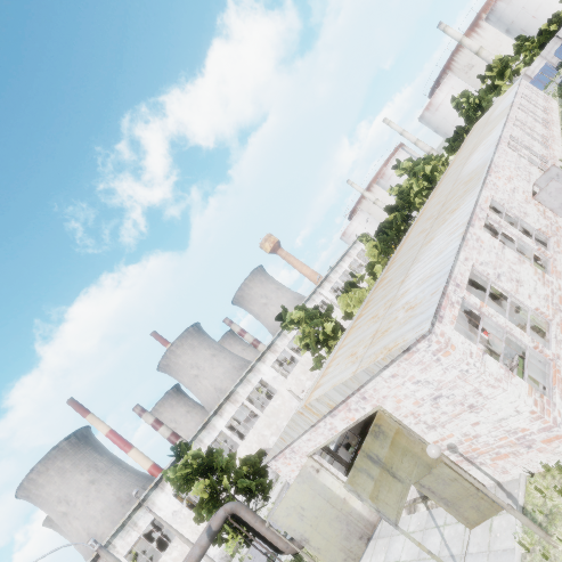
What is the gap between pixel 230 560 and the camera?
31.6 meters

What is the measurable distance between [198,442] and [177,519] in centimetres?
701

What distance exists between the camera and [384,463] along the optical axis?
1024cm

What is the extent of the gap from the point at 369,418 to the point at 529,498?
12092 millimetres

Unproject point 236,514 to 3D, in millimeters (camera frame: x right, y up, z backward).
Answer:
(-2197, -11736, -17575)

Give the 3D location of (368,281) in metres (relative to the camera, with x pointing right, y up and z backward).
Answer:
(8.57, -0.12, -35.13)

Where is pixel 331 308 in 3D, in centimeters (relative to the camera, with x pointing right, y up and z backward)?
(419, -236, -2987)

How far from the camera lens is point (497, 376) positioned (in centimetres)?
875

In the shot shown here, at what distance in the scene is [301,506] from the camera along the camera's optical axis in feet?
46.6

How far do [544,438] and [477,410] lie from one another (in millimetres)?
1602

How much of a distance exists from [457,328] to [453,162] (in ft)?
80.1

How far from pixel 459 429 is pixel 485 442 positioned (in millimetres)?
724

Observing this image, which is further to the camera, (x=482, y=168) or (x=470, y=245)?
(x=482, y=168)

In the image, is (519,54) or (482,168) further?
(519,54)

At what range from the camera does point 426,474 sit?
9.82 m

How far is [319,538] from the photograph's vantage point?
13.8 m

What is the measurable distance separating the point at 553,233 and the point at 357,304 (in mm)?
18573

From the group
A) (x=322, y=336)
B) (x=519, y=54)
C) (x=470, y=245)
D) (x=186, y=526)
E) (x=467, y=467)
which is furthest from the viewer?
(x=519, y=54)

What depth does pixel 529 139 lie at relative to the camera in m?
25.5

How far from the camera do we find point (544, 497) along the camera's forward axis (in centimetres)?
847

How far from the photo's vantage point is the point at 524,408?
28.1 feet

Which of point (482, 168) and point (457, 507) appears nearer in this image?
point (457, 507)

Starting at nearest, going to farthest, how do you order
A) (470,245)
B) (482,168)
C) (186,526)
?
1. (470,245)
2. (482,168)
3. (186,526)
